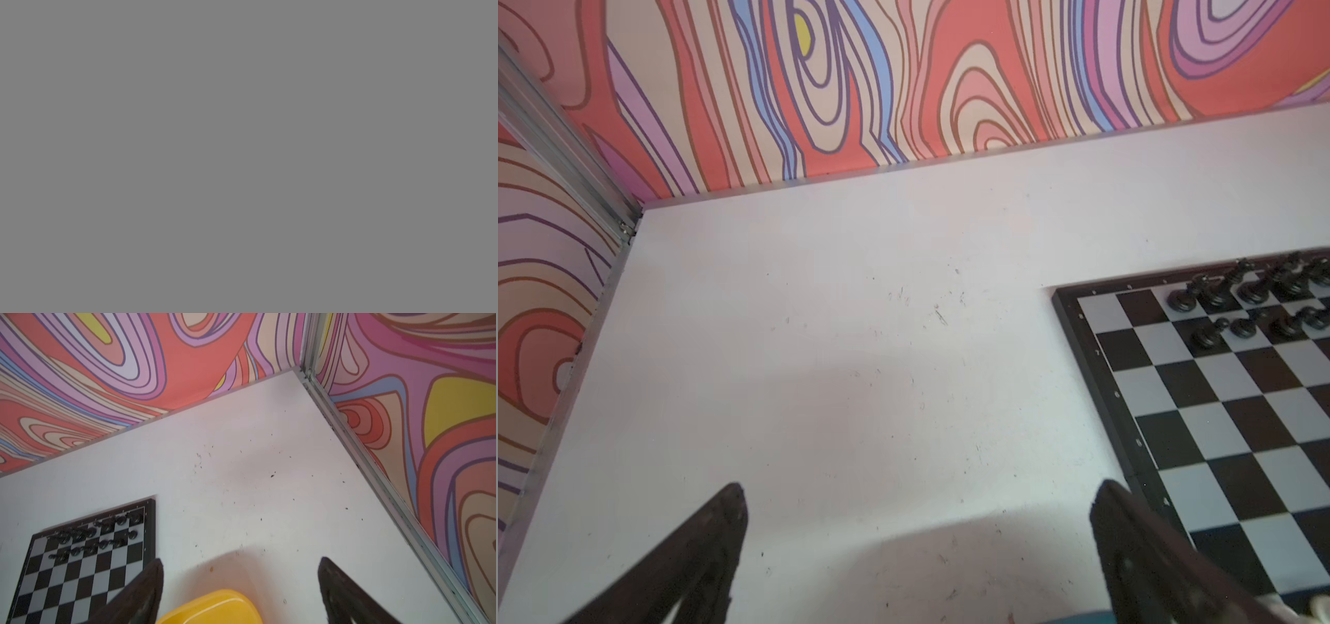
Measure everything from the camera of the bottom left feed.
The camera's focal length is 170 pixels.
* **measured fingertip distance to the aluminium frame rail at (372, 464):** 15.6 inches
